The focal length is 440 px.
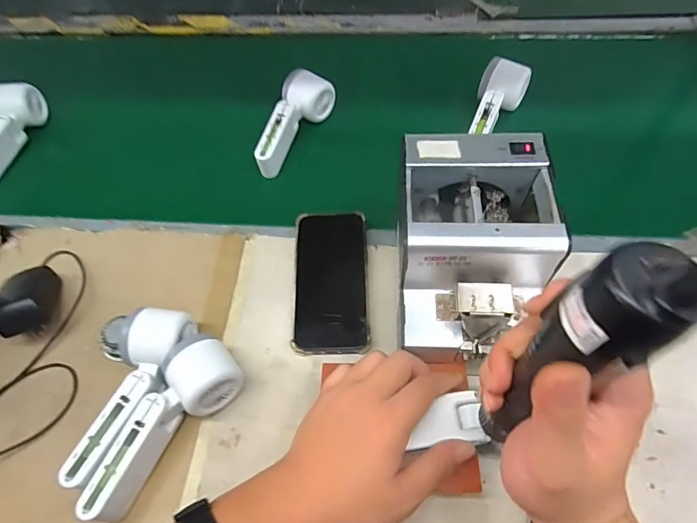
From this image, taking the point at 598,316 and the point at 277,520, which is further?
the point at 277,520

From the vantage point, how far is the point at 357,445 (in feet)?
1.016

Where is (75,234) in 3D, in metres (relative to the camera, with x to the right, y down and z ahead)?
(-0.331, -0.033, 0.536)

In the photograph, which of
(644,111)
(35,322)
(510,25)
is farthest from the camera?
(644,111)

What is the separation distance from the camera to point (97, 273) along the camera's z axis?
20.26 inches

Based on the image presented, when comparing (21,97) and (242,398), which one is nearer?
(242,398)

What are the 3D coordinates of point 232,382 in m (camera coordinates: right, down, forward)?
(-0.106, 0.110, 0.404)

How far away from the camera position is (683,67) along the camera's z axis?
2.931 feet

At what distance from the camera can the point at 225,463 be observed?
397 mm

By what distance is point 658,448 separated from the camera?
38.5cm

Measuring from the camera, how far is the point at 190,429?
413 millimetres

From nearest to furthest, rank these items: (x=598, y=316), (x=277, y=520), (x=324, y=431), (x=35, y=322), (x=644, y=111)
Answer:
1. (x=598, y=316)
2. (x=277, y=520)
3. (x=324, y=431)
4. (x=35, y=322)
5. (x=644, y=111)

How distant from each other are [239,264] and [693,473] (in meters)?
0.471

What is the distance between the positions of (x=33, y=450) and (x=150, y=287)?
217 millimetres

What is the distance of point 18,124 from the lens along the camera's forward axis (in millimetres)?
648

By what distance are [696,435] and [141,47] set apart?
971 millimetres

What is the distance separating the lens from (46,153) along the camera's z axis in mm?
681

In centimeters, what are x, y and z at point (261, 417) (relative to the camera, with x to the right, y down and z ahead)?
(-8.3, 14.8, 41.9)

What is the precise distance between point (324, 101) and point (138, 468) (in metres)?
0.499

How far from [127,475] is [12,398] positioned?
7.15 inches

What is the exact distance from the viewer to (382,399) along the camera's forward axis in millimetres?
333

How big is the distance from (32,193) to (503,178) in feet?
2.231

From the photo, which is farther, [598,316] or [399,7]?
[399,7]
